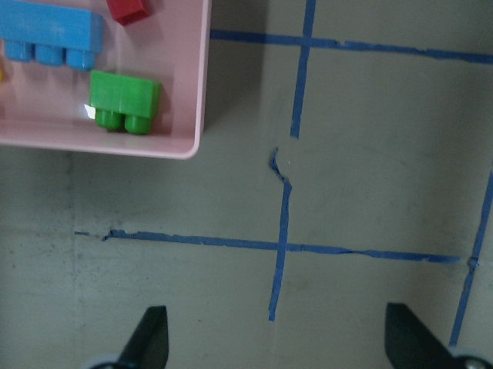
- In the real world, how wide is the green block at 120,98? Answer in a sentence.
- A grasp on the green block at 120,98 requires a jaw opening of about 0.067m.
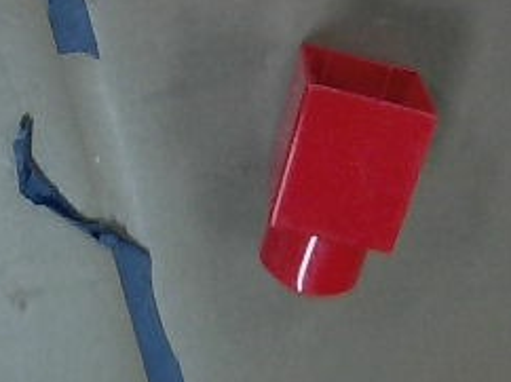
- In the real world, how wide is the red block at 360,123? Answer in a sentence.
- A grasp on the red block at 360,123 requires a jaw opening of about 0.032m.
